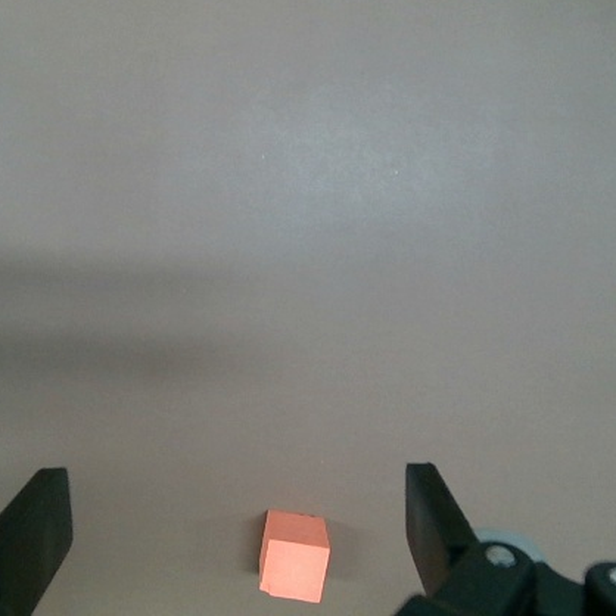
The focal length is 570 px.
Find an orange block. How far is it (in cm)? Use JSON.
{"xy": [295, 548], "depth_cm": 56.1}
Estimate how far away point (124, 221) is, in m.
0.574
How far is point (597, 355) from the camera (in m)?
0.610
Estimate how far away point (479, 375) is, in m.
0.607
